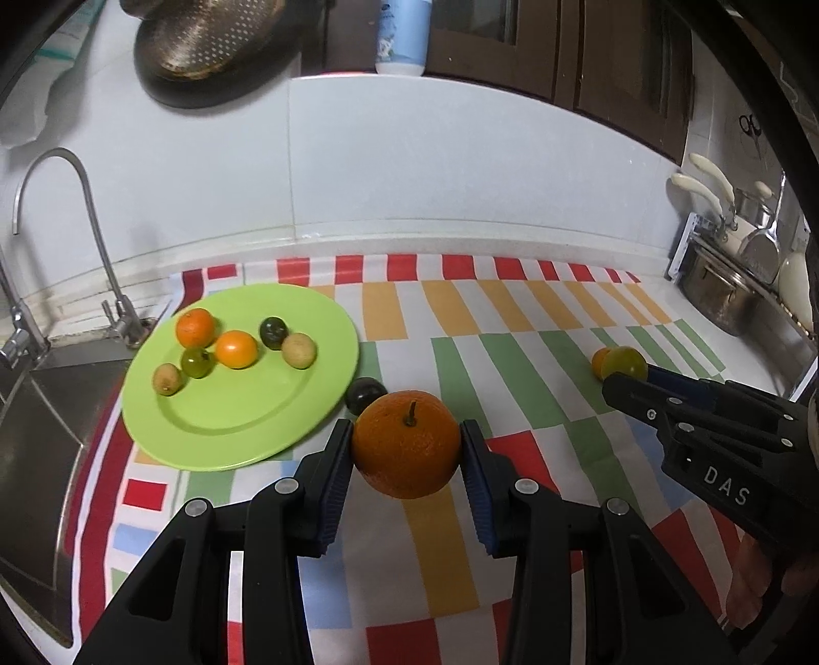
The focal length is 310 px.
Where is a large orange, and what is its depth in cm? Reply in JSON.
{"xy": [405, 437], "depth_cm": 9.2}
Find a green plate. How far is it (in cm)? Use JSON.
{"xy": [229, 419], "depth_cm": 20.0}
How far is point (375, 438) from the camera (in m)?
0.094
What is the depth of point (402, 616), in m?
0.118
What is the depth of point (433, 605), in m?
0.123
